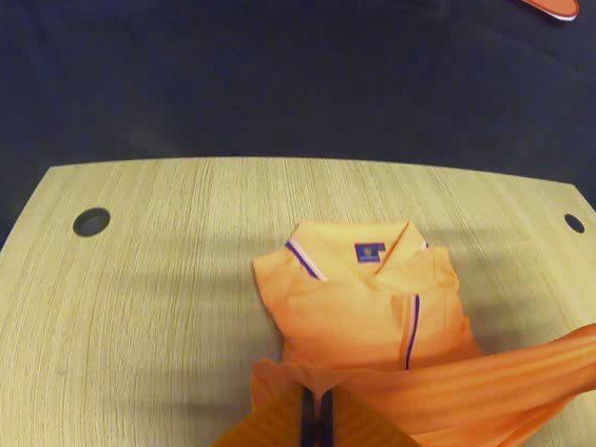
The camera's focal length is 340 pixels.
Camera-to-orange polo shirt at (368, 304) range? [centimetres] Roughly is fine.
Around 35 cm.

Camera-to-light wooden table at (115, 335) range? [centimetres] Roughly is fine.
Around 31 cm.

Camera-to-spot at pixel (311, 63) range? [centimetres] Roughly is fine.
Around 40 cm.

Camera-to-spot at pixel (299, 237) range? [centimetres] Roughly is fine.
Around 42 cm.

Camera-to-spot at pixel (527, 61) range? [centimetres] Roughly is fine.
Around 36 cm.

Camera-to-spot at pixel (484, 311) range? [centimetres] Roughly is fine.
Around 36 cm.

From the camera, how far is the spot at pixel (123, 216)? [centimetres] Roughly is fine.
Close to 44 cm.

